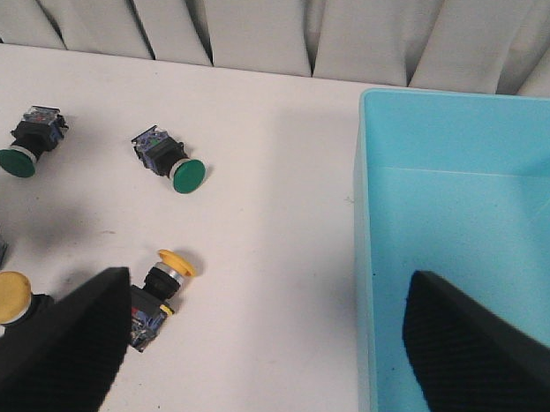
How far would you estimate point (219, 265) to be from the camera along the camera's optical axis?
0.40 metres

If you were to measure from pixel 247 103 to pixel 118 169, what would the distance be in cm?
16.6

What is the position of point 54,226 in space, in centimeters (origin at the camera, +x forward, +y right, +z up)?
(42.3, -21.4, -2.0)

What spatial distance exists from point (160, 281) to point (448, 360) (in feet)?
0.98

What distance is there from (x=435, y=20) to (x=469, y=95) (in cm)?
13.3

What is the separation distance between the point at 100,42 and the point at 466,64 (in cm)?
43.7

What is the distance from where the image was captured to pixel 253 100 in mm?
517

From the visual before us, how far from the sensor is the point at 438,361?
0.10m

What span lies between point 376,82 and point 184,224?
290 millimetres

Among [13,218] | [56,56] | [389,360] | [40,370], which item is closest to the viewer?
[40,370]

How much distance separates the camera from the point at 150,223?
0.43 m

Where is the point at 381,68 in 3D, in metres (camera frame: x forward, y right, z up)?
(0.507, 0.124, 0.161)

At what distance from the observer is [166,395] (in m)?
0.34

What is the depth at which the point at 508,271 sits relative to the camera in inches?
15.64

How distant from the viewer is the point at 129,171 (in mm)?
460

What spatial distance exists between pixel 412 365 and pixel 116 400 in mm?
295

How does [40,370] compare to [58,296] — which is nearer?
[40,370]

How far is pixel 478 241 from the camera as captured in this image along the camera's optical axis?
0.41 meters

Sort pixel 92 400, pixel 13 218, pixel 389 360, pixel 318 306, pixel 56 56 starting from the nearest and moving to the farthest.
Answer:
pixel 92 400, pixel 389 360, pixel 318 306, pixel 13 218, pixel 56 56

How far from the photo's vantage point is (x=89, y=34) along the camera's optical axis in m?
0.53

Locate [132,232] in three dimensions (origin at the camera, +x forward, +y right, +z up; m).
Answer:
(0.420, -0.137, -0.026)

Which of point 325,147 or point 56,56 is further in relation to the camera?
point 56,56
